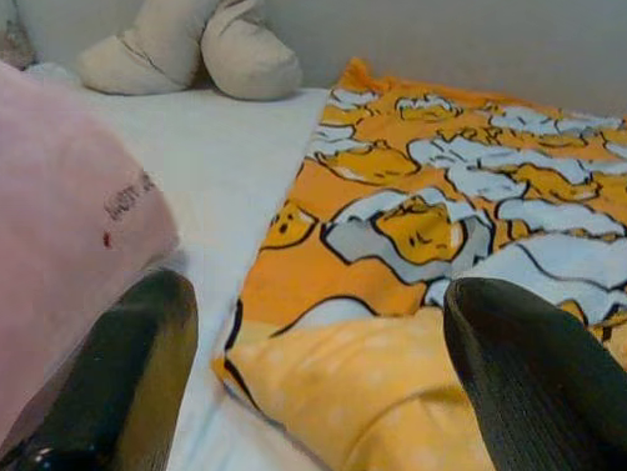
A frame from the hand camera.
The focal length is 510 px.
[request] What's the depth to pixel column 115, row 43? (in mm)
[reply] 1034
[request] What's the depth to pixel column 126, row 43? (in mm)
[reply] 1029
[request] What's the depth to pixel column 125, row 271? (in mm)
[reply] 347
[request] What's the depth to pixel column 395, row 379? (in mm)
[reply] 255
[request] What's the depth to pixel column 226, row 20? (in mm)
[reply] 1006
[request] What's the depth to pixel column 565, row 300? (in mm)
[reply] 419
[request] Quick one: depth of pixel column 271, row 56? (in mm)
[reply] 997
